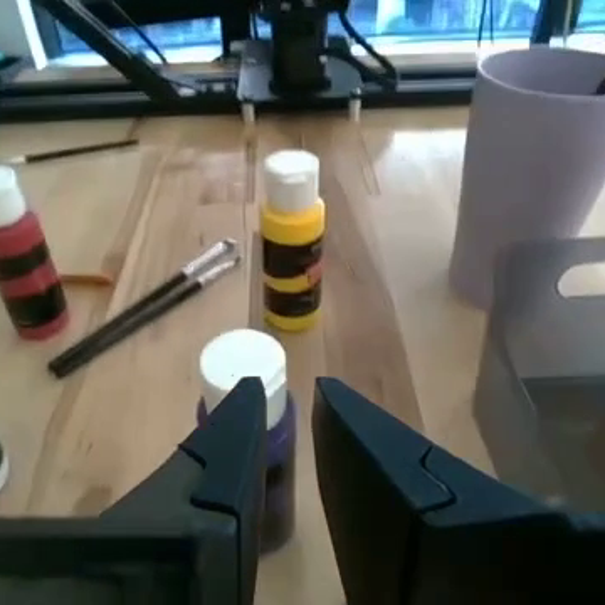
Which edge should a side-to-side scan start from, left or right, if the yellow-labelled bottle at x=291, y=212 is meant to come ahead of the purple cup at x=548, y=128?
left
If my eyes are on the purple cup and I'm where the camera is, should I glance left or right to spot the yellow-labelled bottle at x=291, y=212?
left
